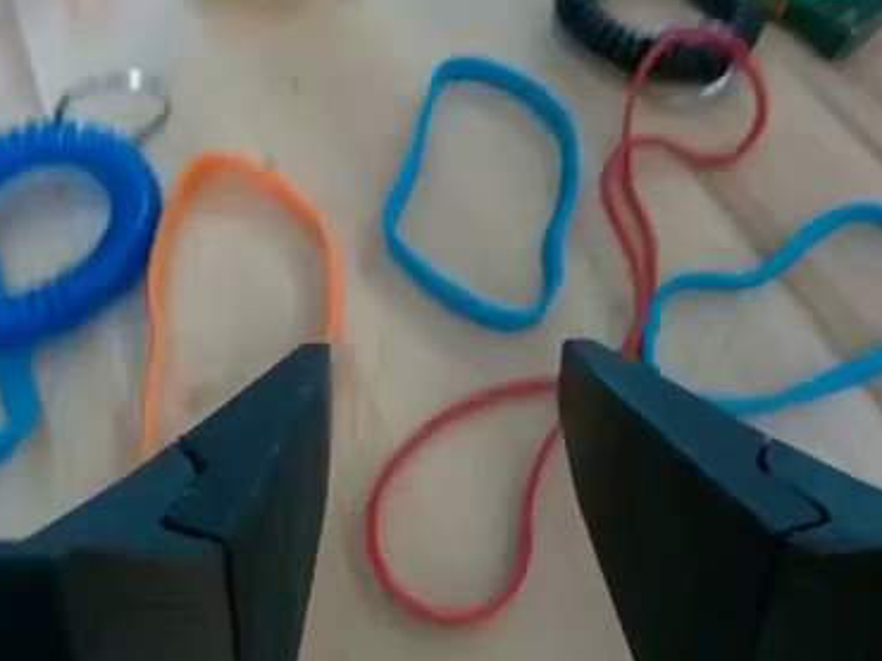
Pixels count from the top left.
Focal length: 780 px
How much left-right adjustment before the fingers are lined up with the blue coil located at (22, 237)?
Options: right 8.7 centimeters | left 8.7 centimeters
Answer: left 8.7 centimeters
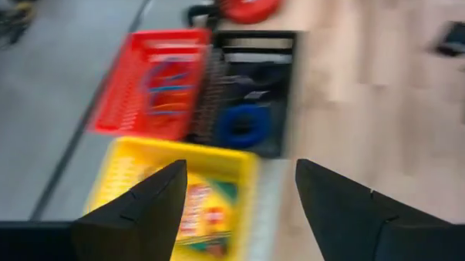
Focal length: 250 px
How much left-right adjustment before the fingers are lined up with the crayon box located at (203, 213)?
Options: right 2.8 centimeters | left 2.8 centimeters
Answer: left 2.8 centimeters
